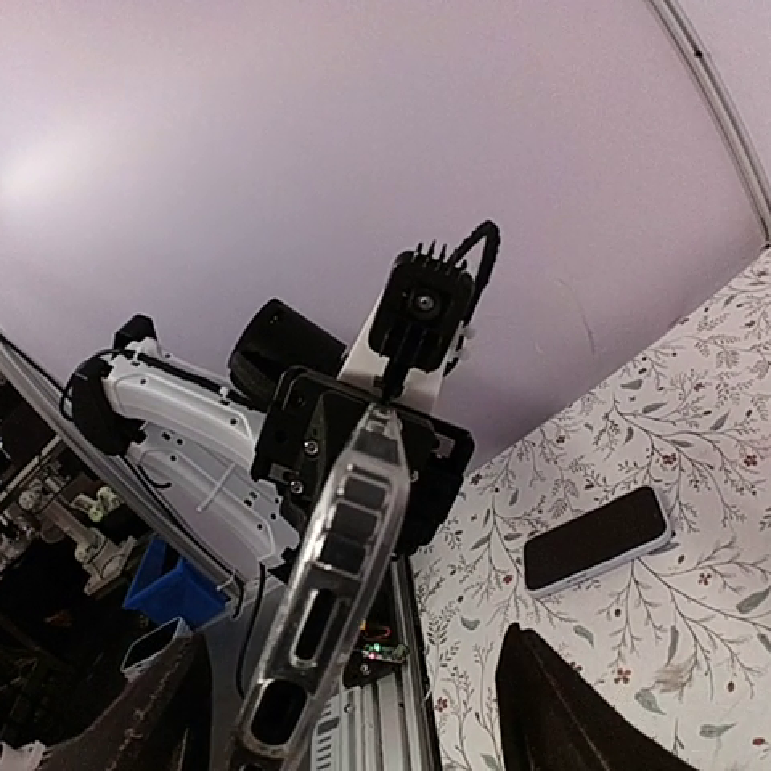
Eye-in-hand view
By how much, and which way, is the phone off to the side of the gripper?
Options: 20.9 centimetres left | 20.9 centimetres right
20.9 centimetres right
What's the approach distance from the fingertips to the phone?
Options: 13.8 centimetres | 29.8 centimetres
29.8 centimetres
